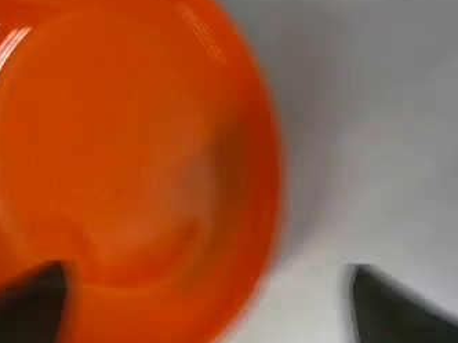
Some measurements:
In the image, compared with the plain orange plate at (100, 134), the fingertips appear lower.
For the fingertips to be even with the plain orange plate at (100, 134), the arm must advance 8 centimeters.
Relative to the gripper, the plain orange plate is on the left.
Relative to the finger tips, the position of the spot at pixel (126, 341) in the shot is lower.
